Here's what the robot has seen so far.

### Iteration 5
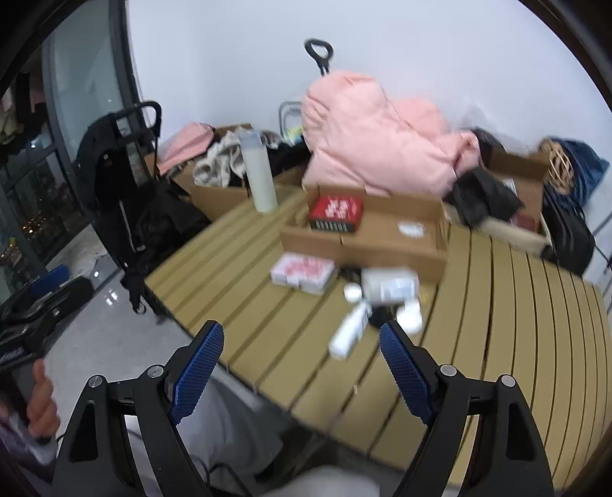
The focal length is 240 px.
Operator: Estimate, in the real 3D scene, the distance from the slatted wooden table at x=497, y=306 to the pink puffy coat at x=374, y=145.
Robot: 44.2 cm

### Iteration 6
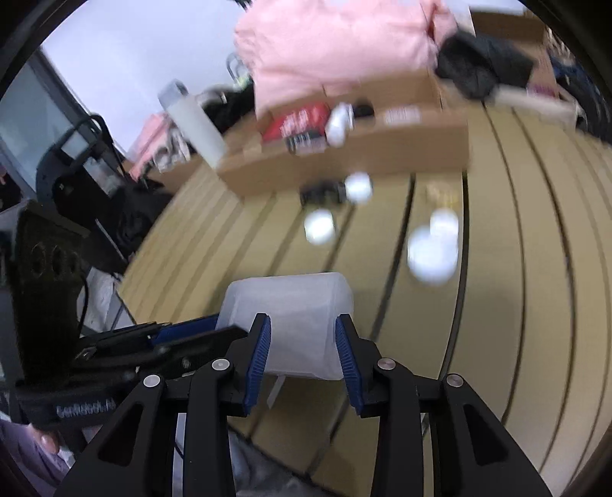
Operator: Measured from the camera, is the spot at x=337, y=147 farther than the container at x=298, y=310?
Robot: yes
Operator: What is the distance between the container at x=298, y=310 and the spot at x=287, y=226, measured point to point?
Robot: 14.8 cm
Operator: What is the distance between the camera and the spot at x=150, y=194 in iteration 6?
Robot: 72.4 cm

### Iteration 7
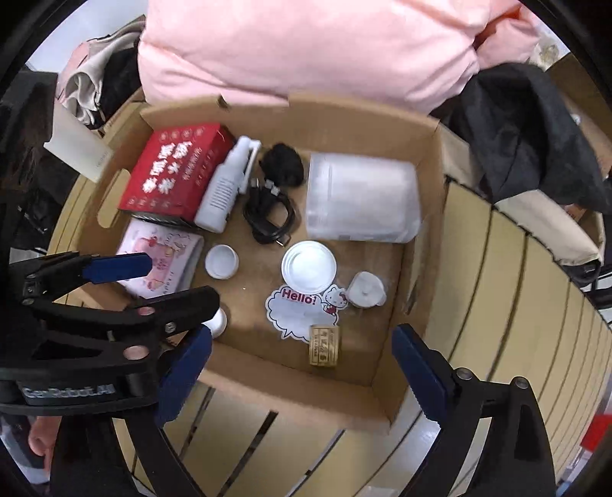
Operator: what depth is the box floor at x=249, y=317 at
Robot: 18.9 cm
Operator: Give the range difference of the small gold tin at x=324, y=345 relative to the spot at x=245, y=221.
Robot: -3.5 cm
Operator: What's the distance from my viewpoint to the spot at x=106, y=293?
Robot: 16.0 cm
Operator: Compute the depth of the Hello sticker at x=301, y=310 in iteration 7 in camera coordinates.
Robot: 18.5 cm
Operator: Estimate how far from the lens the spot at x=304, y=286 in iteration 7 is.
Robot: 17.6 cm
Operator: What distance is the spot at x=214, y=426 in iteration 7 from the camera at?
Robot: 17.3 cm
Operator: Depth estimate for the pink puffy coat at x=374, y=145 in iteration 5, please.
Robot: 50.0 cm
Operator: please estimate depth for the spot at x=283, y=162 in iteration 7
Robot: 18.5 cm
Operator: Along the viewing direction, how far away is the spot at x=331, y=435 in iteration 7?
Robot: 16.1 cm
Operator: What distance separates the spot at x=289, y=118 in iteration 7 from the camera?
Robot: 18.0 cm
